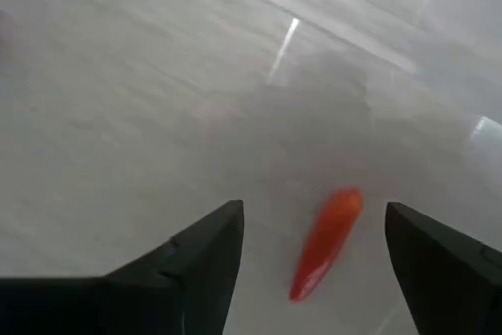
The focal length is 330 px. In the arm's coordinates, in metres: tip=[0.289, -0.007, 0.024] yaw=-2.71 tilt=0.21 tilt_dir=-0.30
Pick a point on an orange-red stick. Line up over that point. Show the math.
Orange-red stick: at (325, 240)
Spot straight below the gripper: (321, 185)
Offset right in the image ≈ 0.002 m
Offset up in the image ≈ -0.021 m
Image right, in the arm's axes = (cos(yaw), sin(yaw)) = (cos(-2.71), sin(-2.71)) = (-0.908, -0.418)
Image up, in the arm's axes = (-sin(yaw), cos(yaw)) = (0.418, -0.908)
Move = offset right · image right + offset up · image up = 0.002 · (-0.908, -0.418) + (-0.021) · (0.418, -0.908) = (-0.011, 0.018) m
New position = tip + move = (0.289, -0.007) + (-0.011, 0.018) = (0.278, 0.011) m
Distance to move = √((-0.011)² + 0.018²) = 0.021 m
Lined up already (within 0.02 m)? 0.021 ≥ 0.02, so no
